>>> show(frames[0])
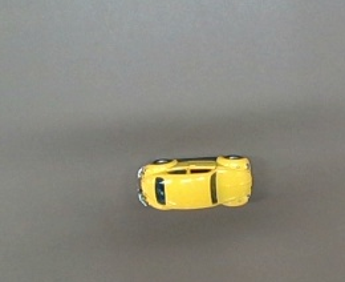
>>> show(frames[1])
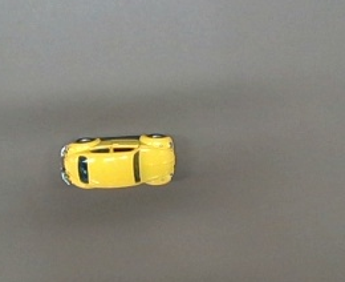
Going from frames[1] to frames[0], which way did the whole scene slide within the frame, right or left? Right.
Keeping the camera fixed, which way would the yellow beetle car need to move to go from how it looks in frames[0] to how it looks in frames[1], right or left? Left.
